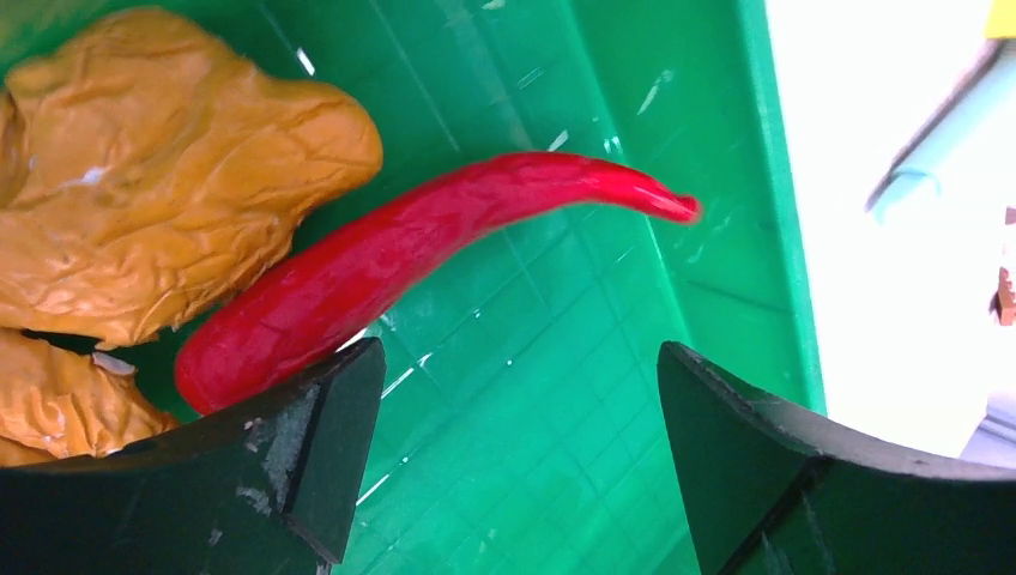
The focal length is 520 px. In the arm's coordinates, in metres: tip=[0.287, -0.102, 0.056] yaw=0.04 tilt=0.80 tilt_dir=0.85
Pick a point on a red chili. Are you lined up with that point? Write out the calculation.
Red chili: at (407, 270)
Going straight down, the gripper lands at: (452, 315)
Offset right in the image ≈ -0.030 m
Offset up in the image ≈ 0.029 m
Image right, in the arm's axes = (cos(yaw), sin(yaw)) = (cos(0.04), sin(0.04)) = (0.999, 0.040)
Image up, in the arm's axes = (-sin(yaw), cos(yaw)) = (-0.040, 0.999)
Move = offset right × image right + offset up × image up = -0.030 × (0.999, 0.040) + 0.029 × (-0.040, 0.999) = (-0.031, 0.028) m
Goal = tip + move = (0.287, -0.102) + (-0.031, 0.028) = (0.256, -0.074) m
Length of the move = √((-0.031)² + 0.028²) = 0.042 m
Lined up (within 0.02 m)? 0.042 ≥ 0.02, so no
